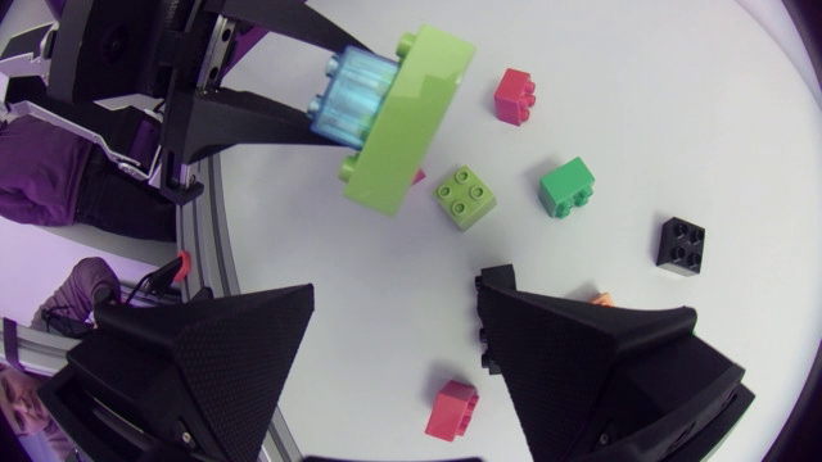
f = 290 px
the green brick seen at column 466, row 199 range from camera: 190 millimetres
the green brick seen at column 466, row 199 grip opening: 31 millimetres
